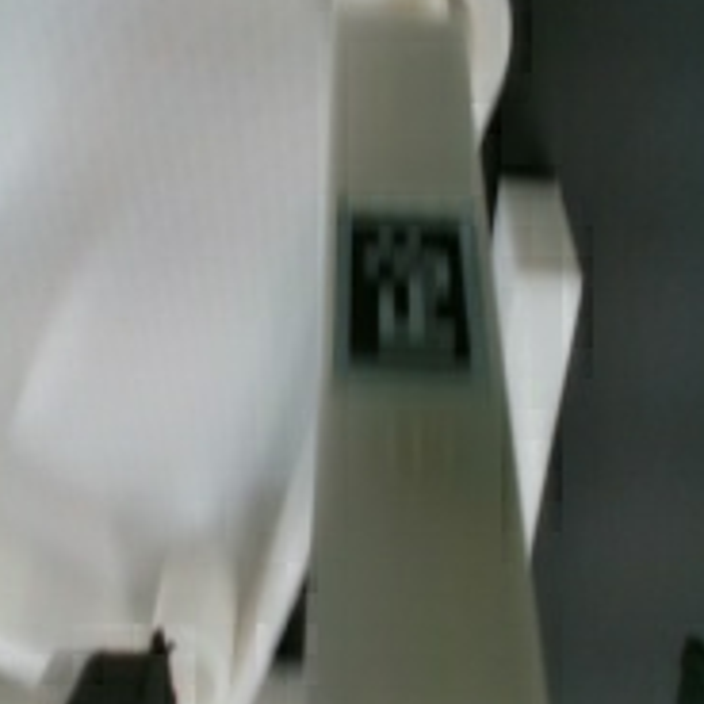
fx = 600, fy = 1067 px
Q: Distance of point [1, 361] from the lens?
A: It's about 21.3 centimetres away.
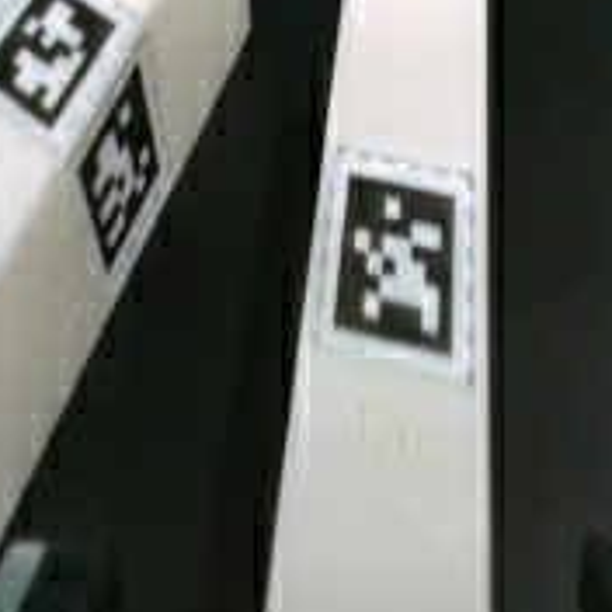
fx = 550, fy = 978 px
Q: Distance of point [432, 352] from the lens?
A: It's about 8.8 centimetres away.
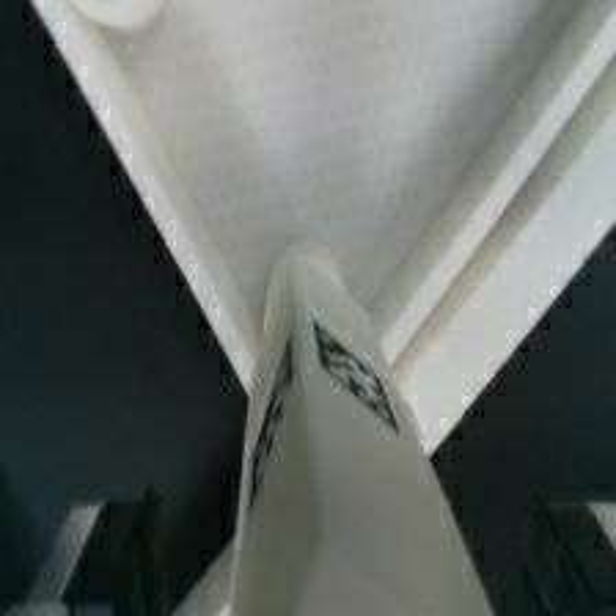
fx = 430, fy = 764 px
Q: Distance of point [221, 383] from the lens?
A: It's about 18.7 centimetres away.
